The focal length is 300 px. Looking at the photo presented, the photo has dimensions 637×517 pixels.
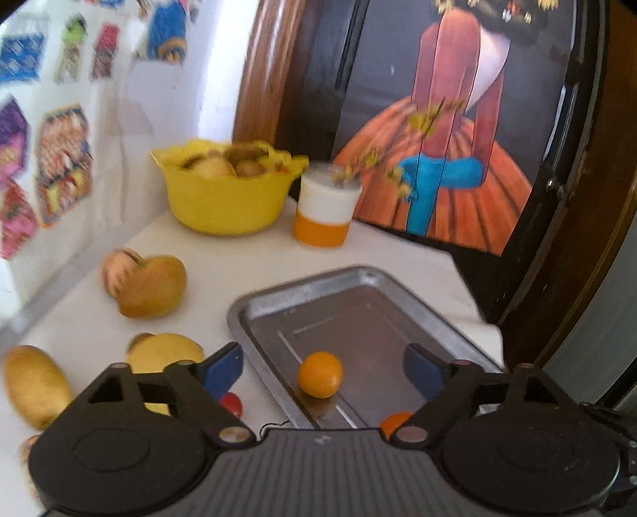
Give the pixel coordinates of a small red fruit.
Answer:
[232, 404]

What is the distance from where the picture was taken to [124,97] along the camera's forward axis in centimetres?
25.0

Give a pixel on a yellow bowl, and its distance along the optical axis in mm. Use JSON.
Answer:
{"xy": [223, 208], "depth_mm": 336}

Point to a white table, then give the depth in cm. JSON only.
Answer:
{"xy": [223, 273], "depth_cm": 32.0}

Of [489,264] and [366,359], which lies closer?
[366,359]

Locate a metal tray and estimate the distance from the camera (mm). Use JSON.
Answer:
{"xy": [364, 277], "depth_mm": 350}

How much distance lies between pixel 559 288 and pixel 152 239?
0.958 m

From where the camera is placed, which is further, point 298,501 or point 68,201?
point 68,201

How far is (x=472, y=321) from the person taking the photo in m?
0.333

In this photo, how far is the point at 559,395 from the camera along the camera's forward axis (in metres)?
0.060

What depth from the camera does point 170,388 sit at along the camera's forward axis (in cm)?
7.8

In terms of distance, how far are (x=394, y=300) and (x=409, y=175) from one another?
0.475 meters

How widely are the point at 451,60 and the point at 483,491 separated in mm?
784

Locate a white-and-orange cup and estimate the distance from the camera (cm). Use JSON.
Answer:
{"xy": [325, 220], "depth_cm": 38.4}

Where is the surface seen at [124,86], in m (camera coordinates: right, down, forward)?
(-0.213, -0.192, 0.241)

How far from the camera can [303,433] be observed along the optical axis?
58 mm

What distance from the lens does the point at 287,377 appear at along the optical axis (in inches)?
8.72

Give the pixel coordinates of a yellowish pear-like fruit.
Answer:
[34,385]

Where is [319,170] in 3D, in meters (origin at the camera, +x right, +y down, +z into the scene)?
(0.001, -0.115, 0.384)

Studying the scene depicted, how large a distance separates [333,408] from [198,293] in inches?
6.73

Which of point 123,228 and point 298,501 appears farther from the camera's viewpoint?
point 123,228

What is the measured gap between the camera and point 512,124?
2.025 feet

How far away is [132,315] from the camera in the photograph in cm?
21.7
